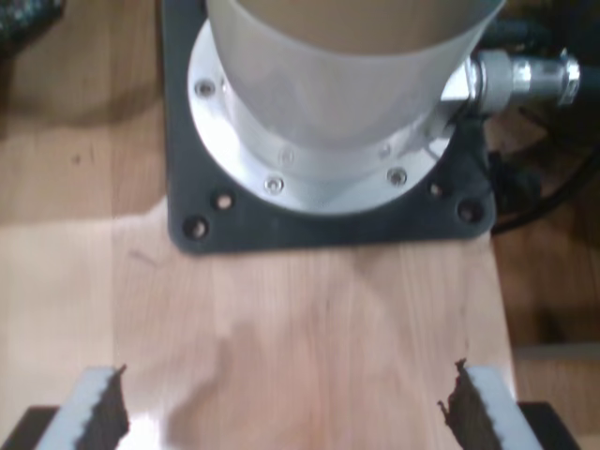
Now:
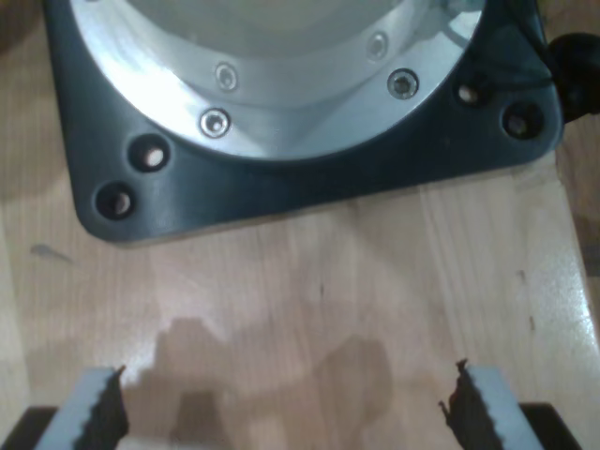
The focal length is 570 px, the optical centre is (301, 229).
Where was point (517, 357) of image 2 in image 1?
[454, 367]
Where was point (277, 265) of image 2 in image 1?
[299, 285]
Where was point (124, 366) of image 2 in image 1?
[184, 342]
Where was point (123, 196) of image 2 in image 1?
[199, 224]
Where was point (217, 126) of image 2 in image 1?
[274, 187]
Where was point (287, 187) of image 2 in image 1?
[313, 232]
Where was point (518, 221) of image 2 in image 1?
[462, 276]
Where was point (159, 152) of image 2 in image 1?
[228, 199]
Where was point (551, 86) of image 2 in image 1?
[490, 192]
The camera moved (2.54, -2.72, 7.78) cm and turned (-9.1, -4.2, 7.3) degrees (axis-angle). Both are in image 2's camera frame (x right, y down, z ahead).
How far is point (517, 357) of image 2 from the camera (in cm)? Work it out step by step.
Same point in image 1: (454, 367)
Lens distortion: small
Without the rotation = (454, 367) rotated by (9.1, 4.2, -7.3) degrees = (506, 253)
Disparity in y = 253 - 357 = -104 px
Pixels from centre = 253 - 229 = 24 px
Depth = (focal length * move down - pixels from centre * move ahead) / disparity = (570 * (-2.72) - 24 * 7.78) / (-104) = (-1550.4 - 186.72) / (-104) = -1737.12 / (-104) = 16.7 cm
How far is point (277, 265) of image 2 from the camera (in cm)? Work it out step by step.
Same point in image 1: (299, 285)
Lens distortion: small
Without the rotation = (299, 285) rotated by (9.1, 4.2, -7.3) degrees = (342, 192)
Disparity in y = 192 - 265 = -73 px
Pixels from centre = 192 - 229 = -37 px
Depth = (focal length * move down - pixels from centre * move ahead) / disparity = (570 * (-2.72) - (-37) * 7.78) / (-73) = (-1550.4 - (-287.86)) / (-73) = -1262.54 / (-73) = 17.3 cm
